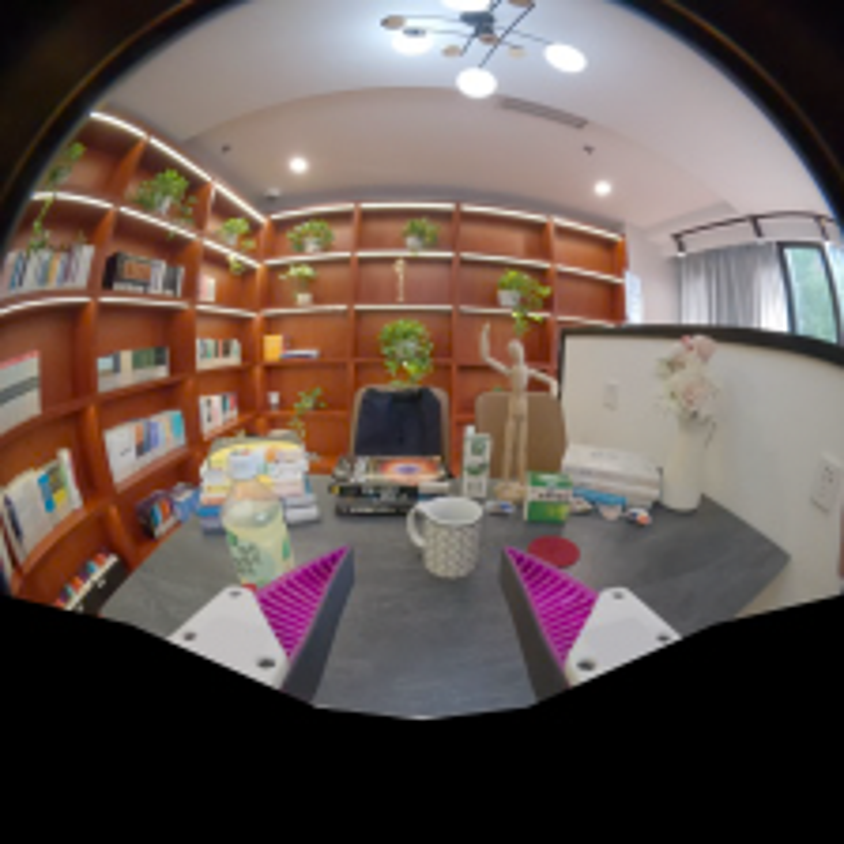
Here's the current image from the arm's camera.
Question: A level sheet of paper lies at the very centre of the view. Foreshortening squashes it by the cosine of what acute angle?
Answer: 77 deg

